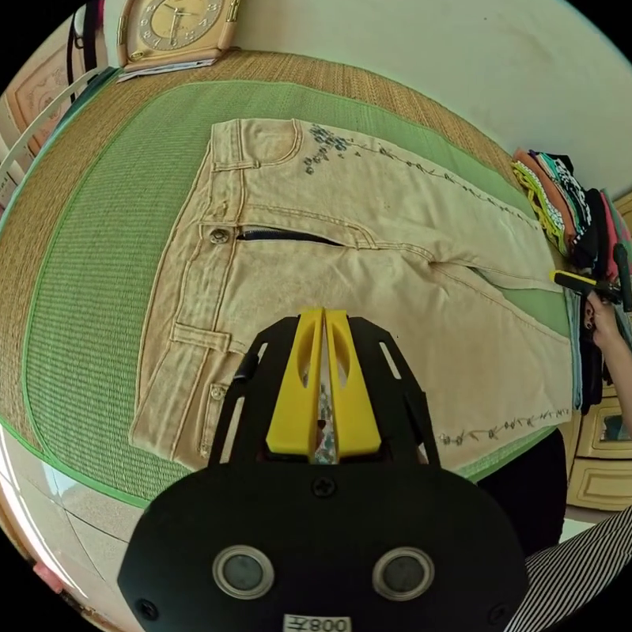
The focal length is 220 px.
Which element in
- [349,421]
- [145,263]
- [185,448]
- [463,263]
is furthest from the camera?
[463,263]

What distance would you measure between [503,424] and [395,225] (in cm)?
34.1

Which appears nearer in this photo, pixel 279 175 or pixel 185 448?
pixel 185 448

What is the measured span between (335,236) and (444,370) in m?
0.206

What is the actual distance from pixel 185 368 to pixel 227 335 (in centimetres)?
4.5

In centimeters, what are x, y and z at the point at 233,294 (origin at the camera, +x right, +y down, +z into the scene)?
(-7.4, -1.9, 19.2)

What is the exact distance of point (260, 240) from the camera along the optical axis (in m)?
0.221

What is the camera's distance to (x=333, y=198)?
253 millimetres

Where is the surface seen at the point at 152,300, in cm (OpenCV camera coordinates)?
(-16.2, -1.6, 18.5)

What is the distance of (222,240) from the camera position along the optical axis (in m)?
0.214

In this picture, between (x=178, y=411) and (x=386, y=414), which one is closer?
(x=386, y=414)

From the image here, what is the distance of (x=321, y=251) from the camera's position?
0.231 metres

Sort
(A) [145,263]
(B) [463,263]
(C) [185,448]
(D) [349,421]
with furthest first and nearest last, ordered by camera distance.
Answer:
(B) [463,263], (A) [145,263], (C) [185,448], (D) [349,421]

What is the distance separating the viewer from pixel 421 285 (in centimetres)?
25.3

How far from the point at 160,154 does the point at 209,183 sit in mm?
124

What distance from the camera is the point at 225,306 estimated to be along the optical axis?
0.606ft

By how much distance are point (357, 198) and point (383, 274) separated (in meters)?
0.112

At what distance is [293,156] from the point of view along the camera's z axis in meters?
0.254

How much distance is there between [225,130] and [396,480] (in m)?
0.410

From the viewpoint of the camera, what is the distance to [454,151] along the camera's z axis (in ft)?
1.280

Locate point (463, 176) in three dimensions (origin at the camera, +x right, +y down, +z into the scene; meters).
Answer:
(0.323, -0.310, 0.367)

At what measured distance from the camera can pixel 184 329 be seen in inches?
6.65
